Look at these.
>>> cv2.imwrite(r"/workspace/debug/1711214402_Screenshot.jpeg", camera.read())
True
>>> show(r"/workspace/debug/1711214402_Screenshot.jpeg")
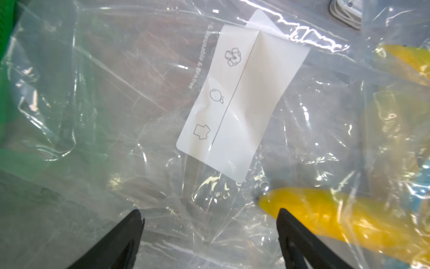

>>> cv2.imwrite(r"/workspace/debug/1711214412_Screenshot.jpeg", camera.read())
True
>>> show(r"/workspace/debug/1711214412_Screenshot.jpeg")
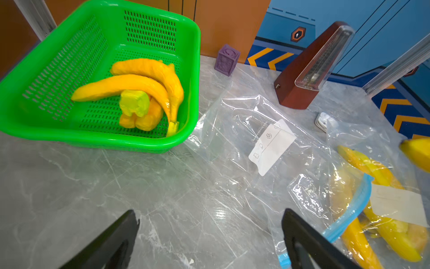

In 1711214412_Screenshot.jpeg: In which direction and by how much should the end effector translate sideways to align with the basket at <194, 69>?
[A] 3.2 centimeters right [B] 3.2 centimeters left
B

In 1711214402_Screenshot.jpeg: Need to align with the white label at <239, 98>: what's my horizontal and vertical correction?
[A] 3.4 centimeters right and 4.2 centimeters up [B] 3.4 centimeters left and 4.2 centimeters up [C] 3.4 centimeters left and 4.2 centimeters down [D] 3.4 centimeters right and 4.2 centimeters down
A

